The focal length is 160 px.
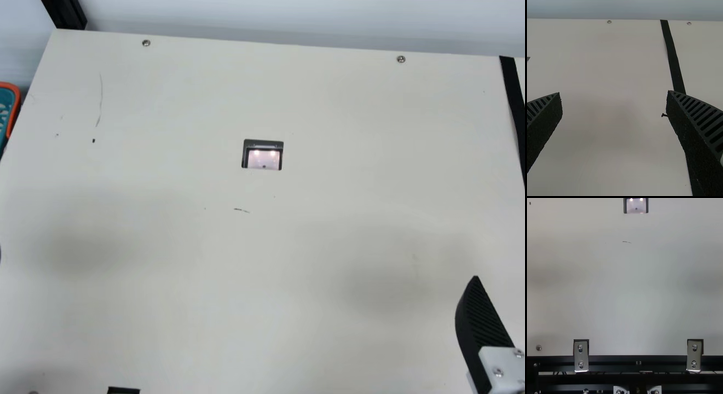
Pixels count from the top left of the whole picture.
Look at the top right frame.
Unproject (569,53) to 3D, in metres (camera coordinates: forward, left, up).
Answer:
(0.423, 0.148, 0.117)

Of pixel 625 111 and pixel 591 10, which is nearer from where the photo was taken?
pixel 625 111

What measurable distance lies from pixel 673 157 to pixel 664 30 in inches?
14.86

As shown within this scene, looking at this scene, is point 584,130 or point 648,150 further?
point 584,130

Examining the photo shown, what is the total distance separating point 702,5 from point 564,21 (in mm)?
460

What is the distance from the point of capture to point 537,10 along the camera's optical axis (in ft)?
1.83

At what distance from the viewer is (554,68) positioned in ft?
1.27

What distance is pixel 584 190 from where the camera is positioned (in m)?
0.23

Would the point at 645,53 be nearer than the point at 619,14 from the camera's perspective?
Yes

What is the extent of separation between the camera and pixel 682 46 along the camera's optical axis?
437 mm

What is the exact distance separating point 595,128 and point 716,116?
23.8 cm

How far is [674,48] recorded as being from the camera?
1.420 feet

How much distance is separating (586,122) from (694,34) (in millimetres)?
402

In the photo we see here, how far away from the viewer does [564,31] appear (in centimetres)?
48.8

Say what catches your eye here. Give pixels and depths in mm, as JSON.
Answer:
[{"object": "strip", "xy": [673, 57], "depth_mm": 408}]

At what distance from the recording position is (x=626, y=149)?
27.0 centimetres

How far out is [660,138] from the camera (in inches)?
11.05

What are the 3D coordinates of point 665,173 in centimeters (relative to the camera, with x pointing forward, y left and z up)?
(24.7, -6.2, -11.7)
